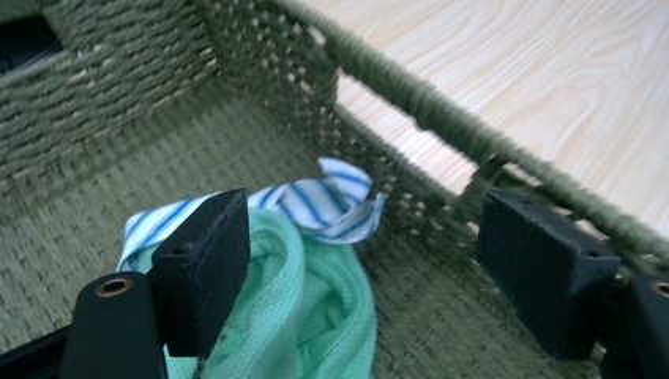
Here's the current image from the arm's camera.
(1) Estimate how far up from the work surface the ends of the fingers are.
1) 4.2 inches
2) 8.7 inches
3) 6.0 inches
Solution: 1)
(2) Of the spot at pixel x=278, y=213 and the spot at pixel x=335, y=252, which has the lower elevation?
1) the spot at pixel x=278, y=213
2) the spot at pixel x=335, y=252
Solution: 2)
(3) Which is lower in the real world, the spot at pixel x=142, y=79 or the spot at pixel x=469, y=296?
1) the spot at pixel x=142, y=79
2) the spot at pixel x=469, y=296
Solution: 2)
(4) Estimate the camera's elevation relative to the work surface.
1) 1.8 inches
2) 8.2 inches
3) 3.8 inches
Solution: 2)
